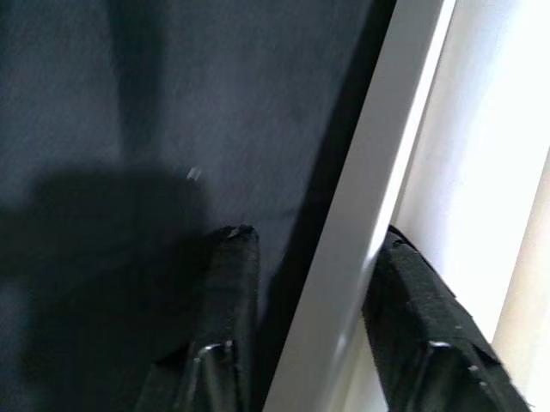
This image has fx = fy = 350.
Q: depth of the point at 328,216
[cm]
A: 10.0 centimetres
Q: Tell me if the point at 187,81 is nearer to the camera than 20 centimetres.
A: yes
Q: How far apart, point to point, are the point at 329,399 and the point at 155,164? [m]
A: 0.073 metres
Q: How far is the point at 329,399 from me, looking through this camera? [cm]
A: 7.4 centimetres
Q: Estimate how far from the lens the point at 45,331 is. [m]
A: 0.089 metres
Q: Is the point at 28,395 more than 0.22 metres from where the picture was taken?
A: no
